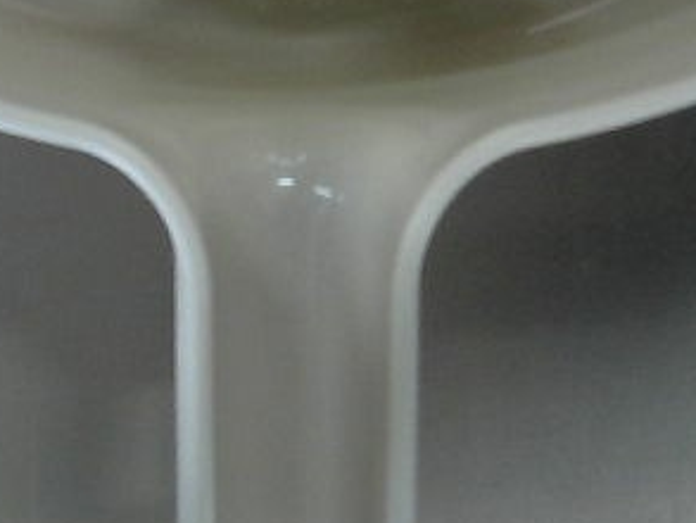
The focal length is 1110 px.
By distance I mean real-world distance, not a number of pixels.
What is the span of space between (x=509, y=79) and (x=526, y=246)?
0.211 ft

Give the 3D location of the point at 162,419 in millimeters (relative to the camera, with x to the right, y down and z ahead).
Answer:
(-38, 32, 223)

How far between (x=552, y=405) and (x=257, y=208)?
0.352 ft

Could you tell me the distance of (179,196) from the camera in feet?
0.47

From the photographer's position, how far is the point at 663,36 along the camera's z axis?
6.48 inches

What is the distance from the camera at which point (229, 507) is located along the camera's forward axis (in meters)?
0.15

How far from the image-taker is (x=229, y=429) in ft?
0.48

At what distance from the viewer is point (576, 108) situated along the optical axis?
147 mm

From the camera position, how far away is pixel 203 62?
0.18 metres

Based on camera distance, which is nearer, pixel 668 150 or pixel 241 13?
pixel 241 13

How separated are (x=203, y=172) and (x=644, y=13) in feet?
0.24

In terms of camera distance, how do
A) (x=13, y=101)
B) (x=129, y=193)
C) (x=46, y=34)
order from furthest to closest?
(x=129, y=193) > (x=46, y=34) > (x=13, y=101)

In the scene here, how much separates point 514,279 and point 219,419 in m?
0.10

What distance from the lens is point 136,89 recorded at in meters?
0.16

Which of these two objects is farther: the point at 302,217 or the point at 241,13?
the point at 241,13

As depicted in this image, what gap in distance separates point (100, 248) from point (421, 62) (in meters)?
0.07

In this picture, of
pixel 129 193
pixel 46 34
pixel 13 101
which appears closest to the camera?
pixel 13 101

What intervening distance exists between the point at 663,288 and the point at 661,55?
0.267 ft

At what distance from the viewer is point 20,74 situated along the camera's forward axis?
0.511ft

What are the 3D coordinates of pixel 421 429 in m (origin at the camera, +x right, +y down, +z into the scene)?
(0.015, 0.035, 0.231)

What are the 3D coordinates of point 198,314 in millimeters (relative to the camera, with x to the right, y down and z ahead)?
(-20, 7, 144)

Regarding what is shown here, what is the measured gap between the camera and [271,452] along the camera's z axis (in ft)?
0.49
